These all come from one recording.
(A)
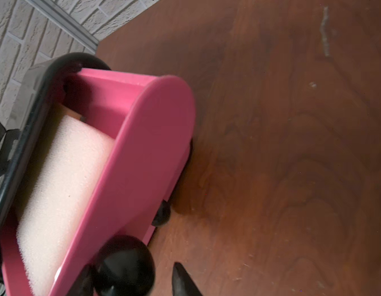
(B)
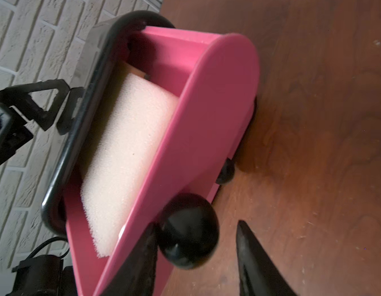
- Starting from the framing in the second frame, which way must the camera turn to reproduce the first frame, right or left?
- Right.
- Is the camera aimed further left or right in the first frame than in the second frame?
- Right.
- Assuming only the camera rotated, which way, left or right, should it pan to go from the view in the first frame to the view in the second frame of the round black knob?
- Left.
